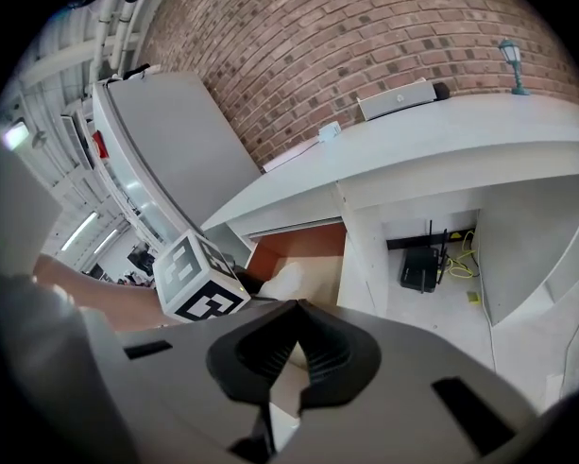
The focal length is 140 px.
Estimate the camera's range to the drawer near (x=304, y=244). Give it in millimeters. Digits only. 344
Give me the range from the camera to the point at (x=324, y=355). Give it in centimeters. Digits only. 7.0
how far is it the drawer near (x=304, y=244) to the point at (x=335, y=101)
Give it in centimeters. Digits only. 60.8
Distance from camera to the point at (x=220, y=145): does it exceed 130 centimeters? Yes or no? no
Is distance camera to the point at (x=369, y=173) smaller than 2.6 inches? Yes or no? no
